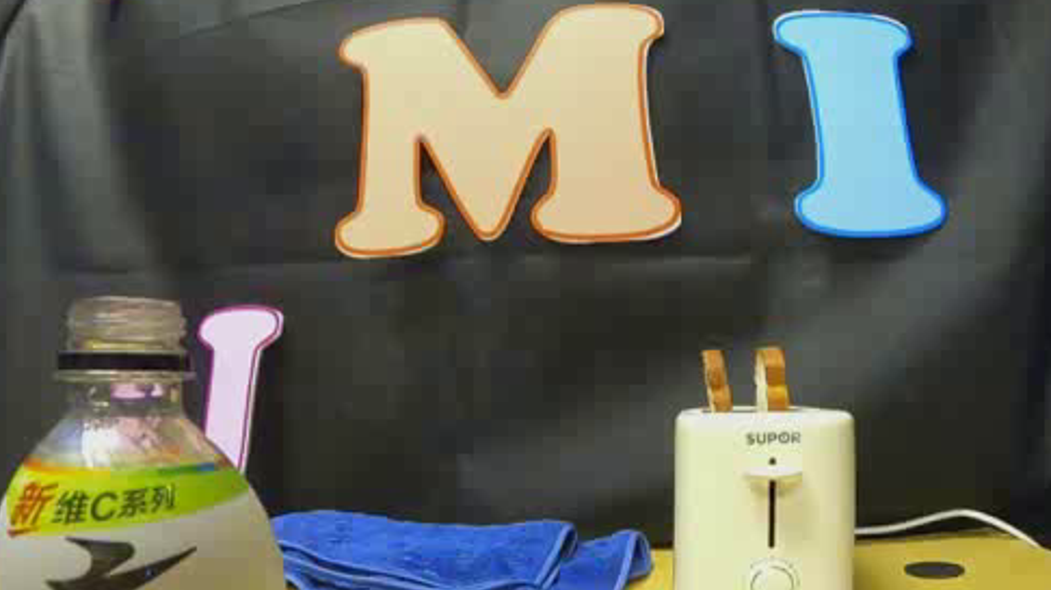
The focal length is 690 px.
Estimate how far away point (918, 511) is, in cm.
55.8
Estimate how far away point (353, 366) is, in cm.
60.5
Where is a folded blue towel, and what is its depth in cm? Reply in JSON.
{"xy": [455, 556], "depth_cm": 48.0}
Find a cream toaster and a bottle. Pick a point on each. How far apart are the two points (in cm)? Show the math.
Cream toaster: pixel (764, 506), depth: about 34.7 cm
Bottle: pixel (141, 582), depth: about 9.2 cm
Difference in the image plane: about 16.6 cm
Depth difference = 34.7 - 9.2 = 25.5 cm
Distance = sqrt(difference in the image plane^2 + depth difference^2) = sqrt(16.6^2 + 25.5^2) = 30.4 cm
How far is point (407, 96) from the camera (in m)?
0.572
